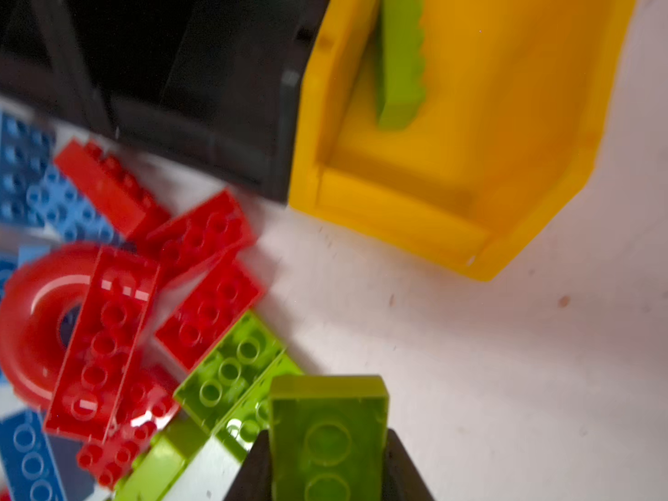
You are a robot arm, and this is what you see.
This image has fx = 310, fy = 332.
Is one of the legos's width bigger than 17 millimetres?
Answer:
Yes
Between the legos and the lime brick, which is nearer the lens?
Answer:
lime brick
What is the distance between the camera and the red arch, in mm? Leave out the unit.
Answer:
170
